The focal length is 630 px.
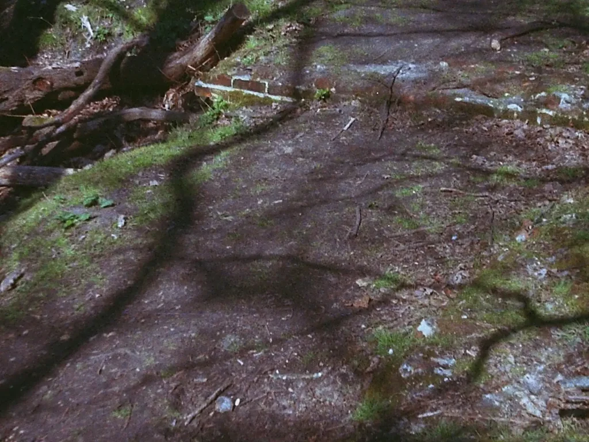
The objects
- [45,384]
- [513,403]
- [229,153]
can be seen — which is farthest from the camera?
[229,153]

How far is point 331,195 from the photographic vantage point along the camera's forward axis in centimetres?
454

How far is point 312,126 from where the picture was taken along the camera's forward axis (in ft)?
18.2

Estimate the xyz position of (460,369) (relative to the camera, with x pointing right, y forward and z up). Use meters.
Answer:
(0.78, 2.95, -0.70)

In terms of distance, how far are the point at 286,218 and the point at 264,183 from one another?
581 mm

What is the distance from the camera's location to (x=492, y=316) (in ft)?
10.5

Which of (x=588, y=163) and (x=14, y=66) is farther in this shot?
(x=14, y=66)

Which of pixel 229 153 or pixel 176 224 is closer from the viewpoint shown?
pixel 176 224

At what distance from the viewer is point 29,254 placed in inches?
170

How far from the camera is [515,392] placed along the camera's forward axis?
2762 mm

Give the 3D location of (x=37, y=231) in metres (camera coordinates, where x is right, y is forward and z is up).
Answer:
(-1.87, 4.56, -0.07)

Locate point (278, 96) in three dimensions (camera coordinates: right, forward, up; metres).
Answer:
(-0.16, 6.00, 1.18)

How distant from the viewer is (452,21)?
686 cm

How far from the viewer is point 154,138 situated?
5.98 metres

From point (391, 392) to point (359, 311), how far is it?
0.62 meters

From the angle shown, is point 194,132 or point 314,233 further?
point 194,132

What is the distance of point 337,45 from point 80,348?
433 cm

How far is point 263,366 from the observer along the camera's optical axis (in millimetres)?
3139

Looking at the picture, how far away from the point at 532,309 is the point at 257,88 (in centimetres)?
368

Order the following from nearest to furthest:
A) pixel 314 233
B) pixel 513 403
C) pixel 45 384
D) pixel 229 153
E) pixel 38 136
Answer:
pixel 513 403 → pixel 45 384 → pixel 314 233 → pixel 229 153 → pixel 38 136

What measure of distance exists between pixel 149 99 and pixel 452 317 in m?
4.97

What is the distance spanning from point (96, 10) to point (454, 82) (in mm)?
4942

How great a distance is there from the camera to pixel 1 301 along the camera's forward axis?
3.94m
